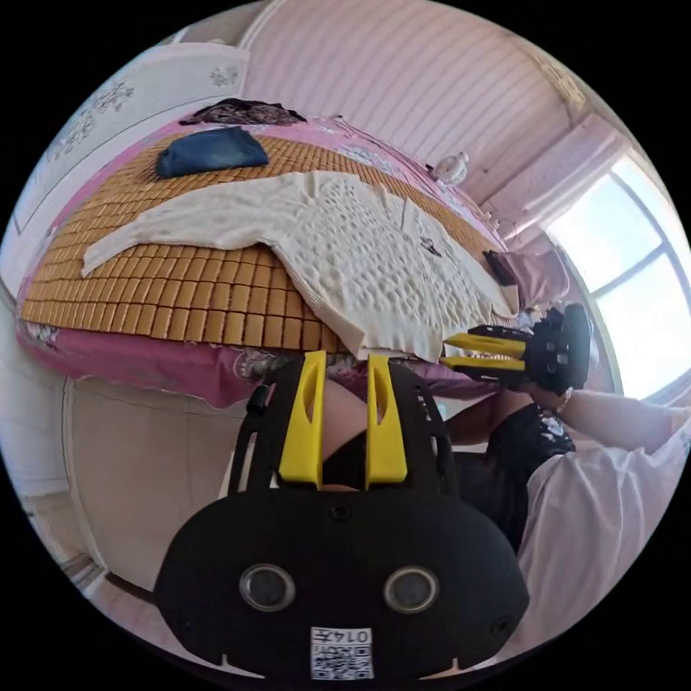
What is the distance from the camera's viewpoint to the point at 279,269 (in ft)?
0.848

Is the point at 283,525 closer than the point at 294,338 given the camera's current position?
Yes

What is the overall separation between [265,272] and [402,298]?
21.4cm

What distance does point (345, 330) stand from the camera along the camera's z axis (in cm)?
25.2

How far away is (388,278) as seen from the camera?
326 millimetres

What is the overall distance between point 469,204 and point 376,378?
68.22 inches

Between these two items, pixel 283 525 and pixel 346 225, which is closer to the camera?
pixel 283 525

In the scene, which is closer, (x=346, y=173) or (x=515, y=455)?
(x=515, y=455)

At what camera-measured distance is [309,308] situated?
0.839ft

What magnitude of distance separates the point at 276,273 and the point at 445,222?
0.737m

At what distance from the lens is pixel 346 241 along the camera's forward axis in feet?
1.054

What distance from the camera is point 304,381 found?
9.5 centimetres

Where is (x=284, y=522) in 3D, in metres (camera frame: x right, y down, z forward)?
(-0.017, 0.046, 0.041)

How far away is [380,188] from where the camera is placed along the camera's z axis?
1.642 feet

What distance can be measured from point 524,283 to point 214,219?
0.922m

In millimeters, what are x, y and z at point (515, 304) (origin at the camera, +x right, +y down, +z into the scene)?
(599, -171, 569)

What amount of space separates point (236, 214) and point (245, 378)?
0.258m

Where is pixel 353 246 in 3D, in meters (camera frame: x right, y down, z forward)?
(0.008, -0.183, 0.324)

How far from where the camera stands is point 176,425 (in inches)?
19.97

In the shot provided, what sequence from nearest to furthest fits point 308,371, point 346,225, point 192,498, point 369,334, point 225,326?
point 308,371, point 225,326, point 369,334, point 346,225, point 192,498

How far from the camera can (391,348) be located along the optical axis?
286 mm

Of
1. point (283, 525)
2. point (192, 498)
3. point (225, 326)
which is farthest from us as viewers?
point (192, 498)

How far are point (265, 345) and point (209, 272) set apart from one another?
0.130 meters
